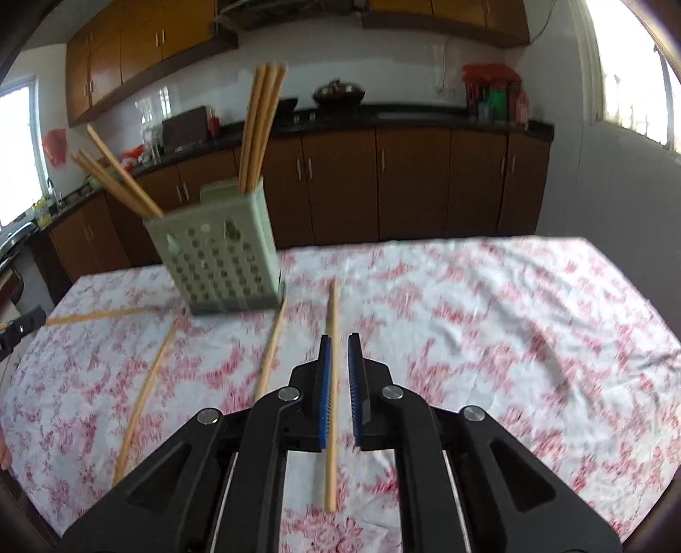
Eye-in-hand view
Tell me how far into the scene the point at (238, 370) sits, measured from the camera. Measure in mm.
231

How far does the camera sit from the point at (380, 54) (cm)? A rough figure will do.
129

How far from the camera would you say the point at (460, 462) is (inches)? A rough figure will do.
2

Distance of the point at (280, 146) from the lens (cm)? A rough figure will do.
119

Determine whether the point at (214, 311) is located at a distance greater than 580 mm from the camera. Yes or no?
no

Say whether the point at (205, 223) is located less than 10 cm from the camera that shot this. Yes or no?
no

